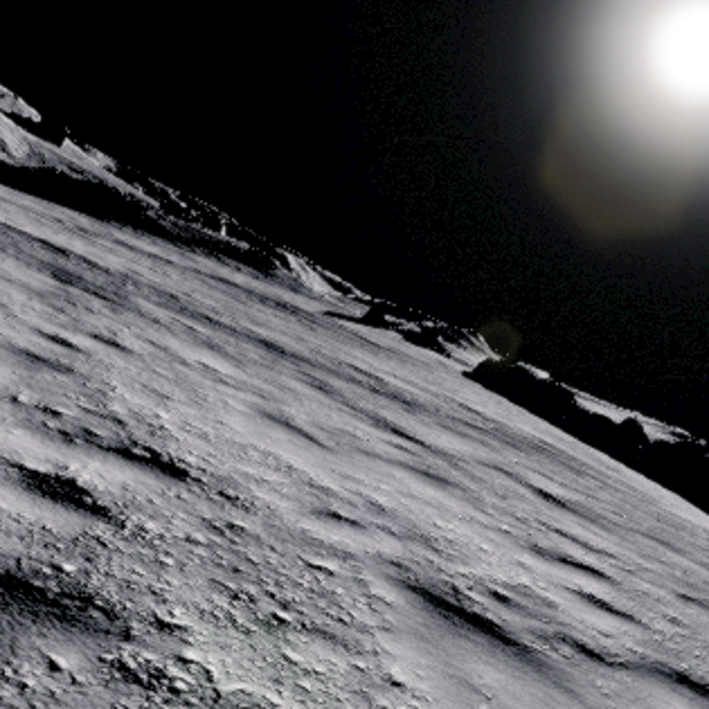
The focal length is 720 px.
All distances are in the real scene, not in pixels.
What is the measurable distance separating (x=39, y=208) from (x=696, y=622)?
3223cm

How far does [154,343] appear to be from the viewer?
9970 mm

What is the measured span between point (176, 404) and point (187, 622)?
13.4 feet

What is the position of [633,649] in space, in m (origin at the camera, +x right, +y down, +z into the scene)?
(1.98, 2.10, 4.73)

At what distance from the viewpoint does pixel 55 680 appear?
2.37 m

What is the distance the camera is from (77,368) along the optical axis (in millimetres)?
6870

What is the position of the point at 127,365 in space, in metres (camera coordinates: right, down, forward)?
(-2.30, 0.17, 7.83)

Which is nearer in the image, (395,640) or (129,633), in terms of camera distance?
(129,633)

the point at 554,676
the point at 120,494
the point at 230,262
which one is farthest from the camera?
the point at 230,262

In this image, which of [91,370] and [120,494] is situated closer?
[120,494]

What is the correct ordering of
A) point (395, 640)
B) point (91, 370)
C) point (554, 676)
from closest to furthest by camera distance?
point (395, 640), point (554, 676), point (91, 370)

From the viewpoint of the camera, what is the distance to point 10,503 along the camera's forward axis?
3.58 m

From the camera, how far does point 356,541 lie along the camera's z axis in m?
4.91

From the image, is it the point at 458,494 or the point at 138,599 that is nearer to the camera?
the point at 138,599

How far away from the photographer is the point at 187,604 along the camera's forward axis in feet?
10.5

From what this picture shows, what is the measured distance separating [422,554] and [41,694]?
3.25 meters

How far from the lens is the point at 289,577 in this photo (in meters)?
3.88

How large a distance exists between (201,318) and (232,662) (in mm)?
13138

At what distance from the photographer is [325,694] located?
282cm

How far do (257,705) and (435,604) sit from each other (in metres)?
1.88

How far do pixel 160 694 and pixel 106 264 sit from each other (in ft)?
58.9

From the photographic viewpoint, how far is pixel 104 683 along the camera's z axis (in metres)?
2.44

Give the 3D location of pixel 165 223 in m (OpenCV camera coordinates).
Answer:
(-11.71, -8.02, 48.97)
